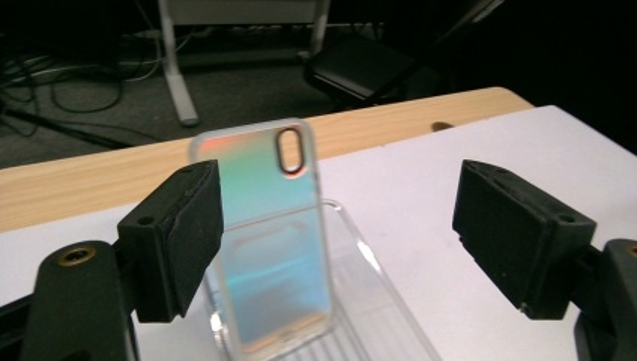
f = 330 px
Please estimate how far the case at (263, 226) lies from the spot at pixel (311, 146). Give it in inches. Close to 2.3in.
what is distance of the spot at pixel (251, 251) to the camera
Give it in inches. 8.0in or so.
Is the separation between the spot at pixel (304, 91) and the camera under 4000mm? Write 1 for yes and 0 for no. 1
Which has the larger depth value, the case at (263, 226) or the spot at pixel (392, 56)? The spot at pixel (392, 56) is the more distant one.
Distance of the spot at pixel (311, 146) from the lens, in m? About 0.204m from the camera.
